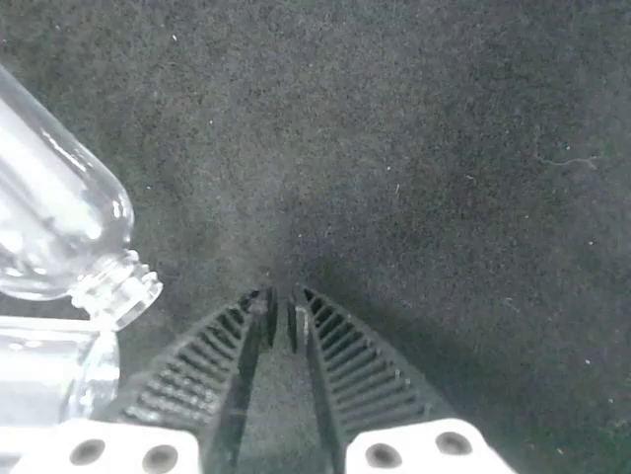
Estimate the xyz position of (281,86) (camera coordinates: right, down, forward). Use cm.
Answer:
(-0.9, -4.5, 14.0)

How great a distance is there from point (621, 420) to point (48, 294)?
6.58 inches

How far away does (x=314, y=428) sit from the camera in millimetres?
135

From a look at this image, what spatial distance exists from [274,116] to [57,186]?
0.210 feet

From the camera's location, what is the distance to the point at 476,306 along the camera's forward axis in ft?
0.444

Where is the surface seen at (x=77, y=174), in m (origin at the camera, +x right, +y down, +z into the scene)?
(-0.063, -0.015, 0.121)

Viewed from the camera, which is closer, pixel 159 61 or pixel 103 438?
pixel 103 438

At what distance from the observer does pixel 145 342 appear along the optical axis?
140 millimetres

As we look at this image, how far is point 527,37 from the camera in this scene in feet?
0.452

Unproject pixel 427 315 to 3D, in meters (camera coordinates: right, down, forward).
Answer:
(0.036, 0.025, 0.136)

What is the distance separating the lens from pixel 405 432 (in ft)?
0.256

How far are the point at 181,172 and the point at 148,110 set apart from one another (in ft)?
0.074

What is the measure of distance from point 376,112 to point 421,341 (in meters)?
0.071

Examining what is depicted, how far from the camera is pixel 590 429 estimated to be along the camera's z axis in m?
0.132

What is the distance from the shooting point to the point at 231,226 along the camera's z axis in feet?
0.456

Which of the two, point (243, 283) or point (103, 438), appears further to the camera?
point (243, 283)

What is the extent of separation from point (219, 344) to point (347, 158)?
2.68 inches

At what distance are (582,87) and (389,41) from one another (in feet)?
0.196

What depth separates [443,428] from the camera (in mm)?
78

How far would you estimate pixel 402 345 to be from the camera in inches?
5.34
